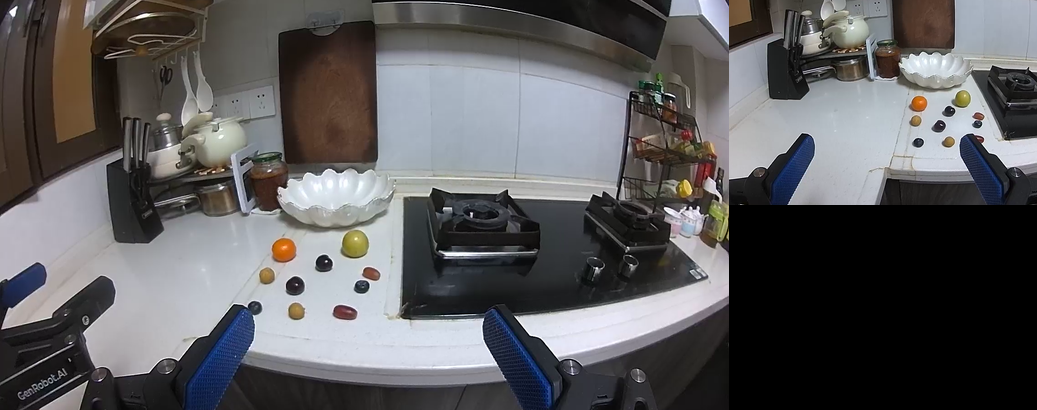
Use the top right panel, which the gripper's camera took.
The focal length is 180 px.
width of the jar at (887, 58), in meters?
0.09 meters
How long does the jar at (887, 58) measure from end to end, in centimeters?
16 centimeters
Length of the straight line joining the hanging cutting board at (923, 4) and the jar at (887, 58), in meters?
0.28 meters
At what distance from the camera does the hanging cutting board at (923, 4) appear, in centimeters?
67 centimeters
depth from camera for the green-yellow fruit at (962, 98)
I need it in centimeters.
47 centimeters
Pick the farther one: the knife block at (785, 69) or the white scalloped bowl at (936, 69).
the white scalloped bowl
